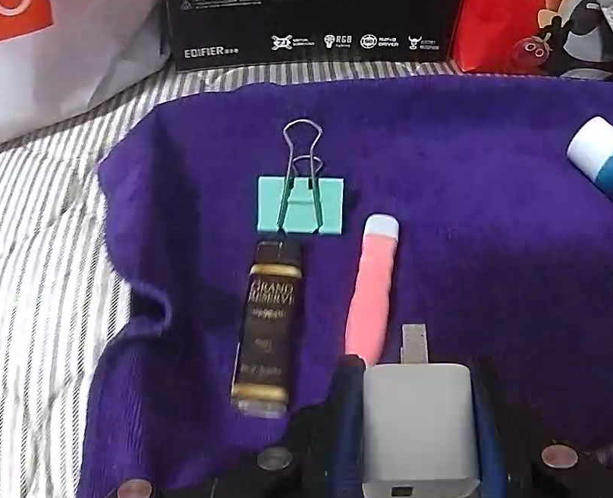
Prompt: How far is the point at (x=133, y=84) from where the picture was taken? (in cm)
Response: 32.0 centimeters.

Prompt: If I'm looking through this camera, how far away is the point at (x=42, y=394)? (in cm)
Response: 18.8 centimeters.

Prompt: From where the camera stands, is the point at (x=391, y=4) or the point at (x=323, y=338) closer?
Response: The point at (x=323, y=338).

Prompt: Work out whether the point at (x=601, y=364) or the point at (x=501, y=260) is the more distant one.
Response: The point at (x=501, y=260).

